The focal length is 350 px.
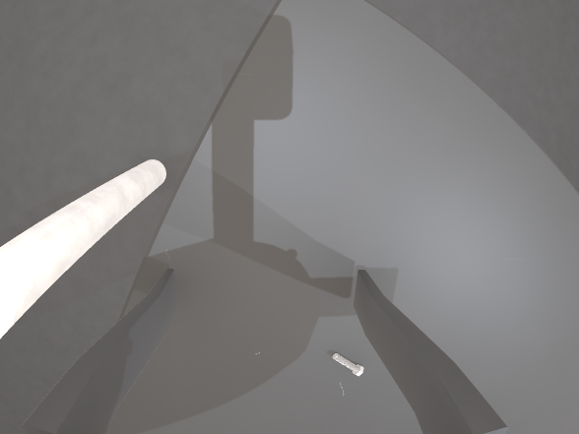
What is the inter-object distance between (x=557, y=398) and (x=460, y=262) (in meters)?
0.246

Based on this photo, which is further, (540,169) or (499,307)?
(499,307)

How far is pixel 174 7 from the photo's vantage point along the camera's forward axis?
0.892 m

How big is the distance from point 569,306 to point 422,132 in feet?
0.651

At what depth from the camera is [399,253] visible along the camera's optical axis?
0.586ft

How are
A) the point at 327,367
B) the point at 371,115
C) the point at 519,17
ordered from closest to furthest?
1. the point at 371,115
2. the point at 327,367
3. the point at 519,17

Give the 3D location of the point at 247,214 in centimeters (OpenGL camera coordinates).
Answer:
(-2.0, 0.1, -16.5)

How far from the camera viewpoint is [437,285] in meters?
0.188

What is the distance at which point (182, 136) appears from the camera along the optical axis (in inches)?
40.14

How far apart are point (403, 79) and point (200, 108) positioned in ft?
3.096

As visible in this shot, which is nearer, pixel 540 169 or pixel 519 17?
pixel 540 169

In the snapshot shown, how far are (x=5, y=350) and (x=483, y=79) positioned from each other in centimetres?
234.9

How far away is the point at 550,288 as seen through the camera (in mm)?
201

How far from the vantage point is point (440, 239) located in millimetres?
179

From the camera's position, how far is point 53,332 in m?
1.195

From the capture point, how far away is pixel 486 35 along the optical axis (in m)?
0.991

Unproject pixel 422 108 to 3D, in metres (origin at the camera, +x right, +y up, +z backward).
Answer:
(0.065, 0.052, -0.156)

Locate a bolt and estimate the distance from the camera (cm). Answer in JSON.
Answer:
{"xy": [349, 364], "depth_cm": 19.4}
